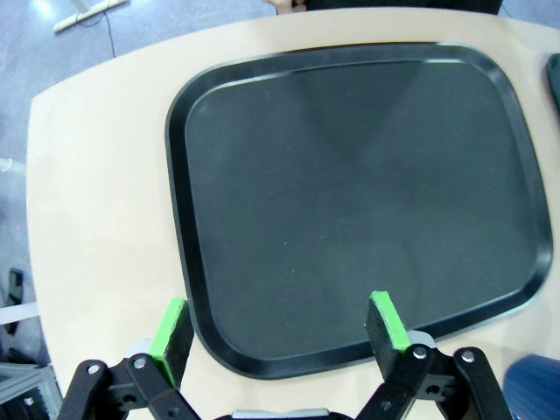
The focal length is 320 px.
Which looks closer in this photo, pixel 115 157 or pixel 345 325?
pixel 345 325

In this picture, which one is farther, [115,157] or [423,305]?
[115,157]

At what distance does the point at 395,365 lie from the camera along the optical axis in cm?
9.5

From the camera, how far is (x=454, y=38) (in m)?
0.27

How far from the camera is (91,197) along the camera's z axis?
10.33 inches

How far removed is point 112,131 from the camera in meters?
0.27

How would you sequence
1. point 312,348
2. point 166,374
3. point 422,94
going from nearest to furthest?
1. point 166,374
2. point 312,348
3. point 422,94

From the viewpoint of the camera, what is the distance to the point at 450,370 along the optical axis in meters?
0.09

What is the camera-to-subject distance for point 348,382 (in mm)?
239

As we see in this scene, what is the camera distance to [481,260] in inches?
9.54

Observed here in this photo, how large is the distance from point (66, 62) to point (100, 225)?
159.3cm

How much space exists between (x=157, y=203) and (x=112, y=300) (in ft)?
0.32

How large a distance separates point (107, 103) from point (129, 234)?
5.34 inches

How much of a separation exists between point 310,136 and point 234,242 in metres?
0.11

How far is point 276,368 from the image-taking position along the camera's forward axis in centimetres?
23.3

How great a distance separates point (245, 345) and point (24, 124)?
1726mm

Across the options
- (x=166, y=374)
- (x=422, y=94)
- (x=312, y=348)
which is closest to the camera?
(x=166, y=374)

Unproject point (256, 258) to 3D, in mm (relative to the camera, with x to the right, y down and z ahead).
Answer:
(-18, 34, 248)

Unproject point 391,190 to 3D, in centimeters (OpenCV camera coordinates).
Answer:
(9.3, -2.1, 25.1)

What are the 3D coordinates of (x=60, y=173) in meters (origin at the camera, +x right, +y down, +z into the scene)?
(-0.222, -0.042, 0.266)

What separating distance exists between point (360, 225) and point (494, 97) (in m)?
0.20

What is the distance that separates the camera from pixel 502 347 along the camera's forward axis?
23.6cm

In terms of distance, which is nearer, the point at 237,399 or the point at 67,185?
the point at 237,399
